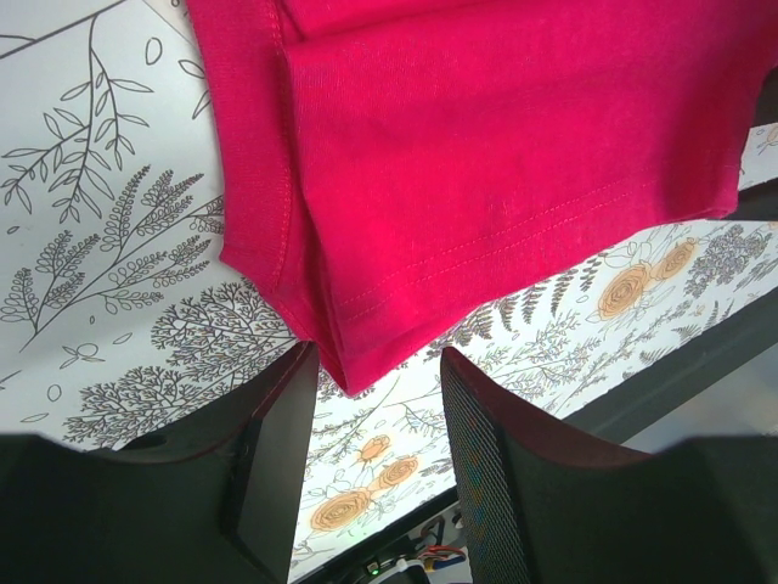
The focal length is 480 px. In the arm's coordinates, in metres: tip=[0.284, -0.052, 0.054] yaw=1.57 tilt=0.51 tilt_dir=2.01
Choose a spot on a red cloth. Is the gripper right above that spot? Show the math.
Red cloth: at (428, 155)
Spot straight below the gripper: (351, 320)
Offset right in the picture ≈ 0.033 m
Offset up in the picture ≈ 0.049 m
Picture right, in the arm's axes = (cos(yaw), sin(yaw)) = (cos(1.57), sin(1.57)) = (0.001, 1.000)
Picture up, in the arm's axes = (-sin(yaw), cos(yaw)) = (-1.000, 0.001)
Move = offset right * picture right + offset up * picture up = 0.033 * (0.001, 1.000) + 0.049 * (-1.000, 0.001) = (-0.049, 0.033) m
Target = tip + move = (0.284, -0.052) + (-0.049, 0.033) = (0.235, -0.019) m
Distance to move = sqrt((-0.049)^2 + 0.033^2) = 0.059 m
Lined up (within 0.02 m)? 0.059 >= 0.02, so no
